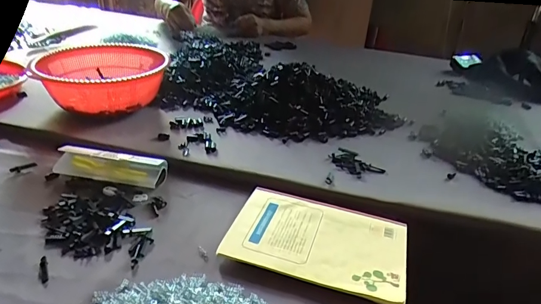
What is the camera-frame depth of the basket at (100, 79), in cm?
74.5
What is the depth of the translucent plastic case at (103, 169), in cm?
56.8
